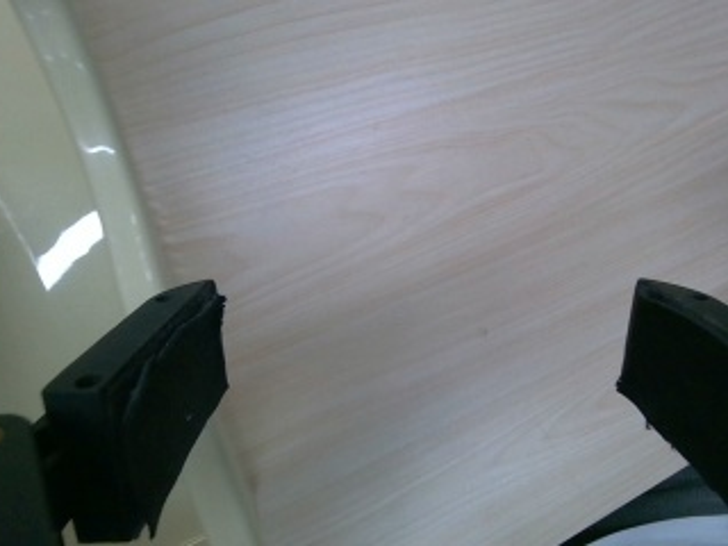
**Question:** Estimate the camera's range to pixel (x=23, y=392). Tell me briefly.
**Answer:** I'd estimate 9.3 inches.

**Question:** Can you tell me whether pixel (x=692, y=483) or pixel (x=14, y=171) is closer to the camera? Tell me briefly.
**Answer:** Pixel (x=14, y=171).

**Question:** what depth is pixel (x=515, y=447) at
Tell me briefly.
**Answer:** About 12.1 inches.

**Question:** Let me know the depth of pixel (x=481, y=351). Tell me briefly.
**Answer:** That's 11.9 inches.

**Question:** Between pixel (x=515, y=447) and pixel (x=14, y=171), what's the distance? Tell me briefly.
**Answer:** It's about 12.3 inches.

